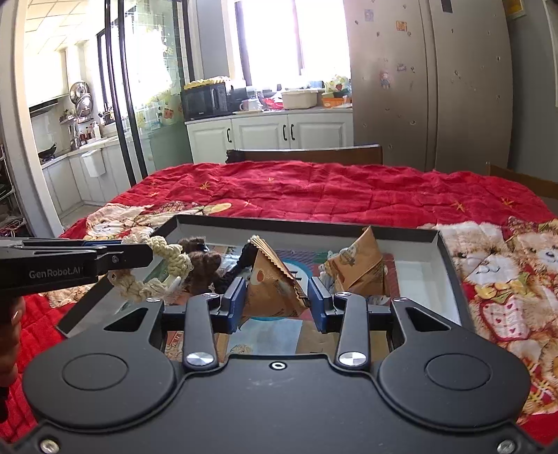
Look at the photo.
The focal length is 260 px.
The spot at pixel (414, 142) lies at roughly 115 cm from the camera.
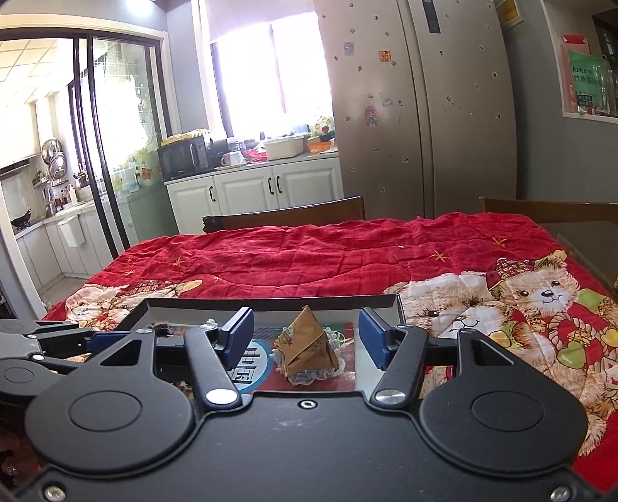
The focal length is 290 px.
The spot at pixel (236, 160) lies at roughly 194 cm from the camera.
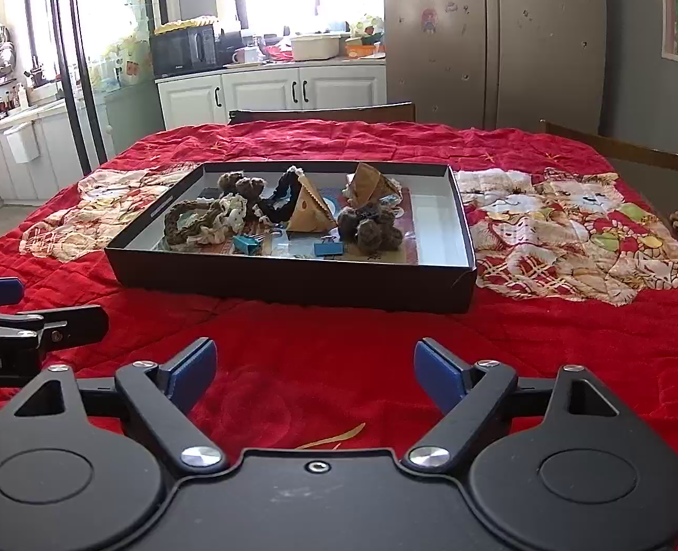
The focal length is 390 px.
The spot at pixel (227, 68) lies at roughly 183 cm from the camera.
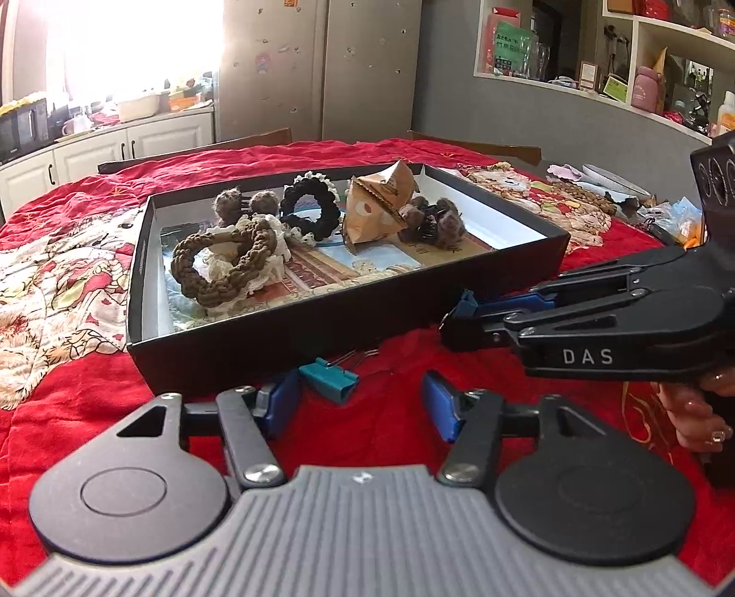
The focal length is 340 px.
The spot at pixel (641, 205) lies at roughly 62 cm from the camera.
